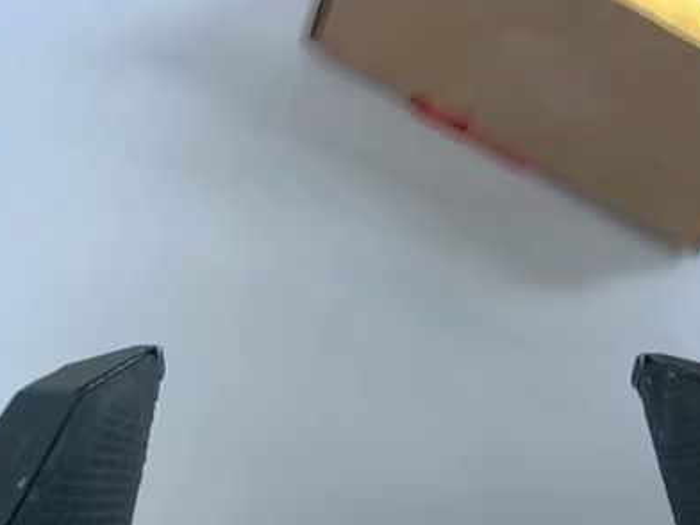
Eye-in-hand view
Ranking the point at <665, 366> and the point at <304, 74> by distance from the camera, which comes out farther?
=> The point at <304, 74>
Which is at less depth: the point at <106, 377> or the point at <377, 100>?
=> The point at <106, 377>
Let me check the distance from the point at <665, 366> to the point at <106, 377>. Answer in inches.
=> Approx. 2.9 inches
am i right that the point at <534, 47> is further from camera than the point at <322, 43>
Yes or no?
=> No
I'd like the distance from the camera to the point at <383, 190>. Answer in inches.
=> Approx. 8.8 inches
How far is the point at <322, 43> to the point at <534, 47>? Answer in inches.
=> Approx. 2.9 inches
